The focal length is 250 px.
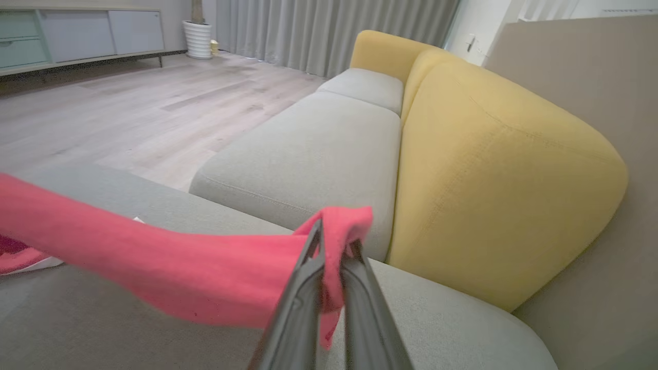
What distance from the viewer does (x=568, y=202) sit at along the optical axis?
40.6 centimetres

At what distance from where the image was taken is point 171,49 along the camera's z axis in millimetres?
2808

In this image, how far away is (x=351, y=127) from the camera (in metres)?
1.049

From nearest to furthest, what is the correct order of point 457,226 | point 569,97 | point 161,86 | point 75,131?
point 457,226, point 569,97, point 75,131, point 161,86

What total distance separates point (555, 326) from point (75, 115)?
230.4 cm

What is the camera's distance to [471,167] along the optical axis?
0.438 m

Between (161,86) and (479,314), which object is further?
(161,86)

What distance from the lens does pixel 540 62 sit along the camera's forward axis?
85.2cm

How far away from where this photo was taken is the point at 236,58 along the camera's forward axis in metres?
3.393

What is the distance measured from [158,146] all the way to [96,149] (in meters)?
0.272

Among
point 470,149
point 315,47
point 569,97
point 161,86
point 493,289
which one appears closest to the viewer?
point 470,149

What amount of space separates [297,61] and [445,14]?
74.40 inches

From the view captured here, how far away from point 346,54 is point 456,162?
3401mm

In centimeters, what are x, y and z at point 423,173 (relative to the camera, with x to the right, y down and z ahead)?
(22.5, -7.7, 60.0)

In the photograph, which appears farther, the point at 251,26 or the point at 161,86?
the point at 251,26

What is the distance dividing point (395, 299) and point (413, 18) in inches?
139.25

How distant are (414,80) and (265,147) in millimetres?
1231

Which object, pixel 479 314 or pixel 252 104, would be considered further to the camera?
pixel 252 104

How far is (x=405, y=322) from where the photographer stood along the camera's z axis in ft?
1.297

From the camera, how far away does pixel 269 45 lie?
3.437 metres

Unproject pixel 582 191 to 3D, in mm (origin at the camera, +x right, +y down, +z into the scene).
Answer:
(410, -23, 395)

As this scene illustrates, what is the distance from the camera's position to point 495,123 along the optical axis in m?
0.427

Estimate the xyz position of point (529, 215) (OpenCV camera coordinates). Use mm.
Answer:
(348, 17, 432)
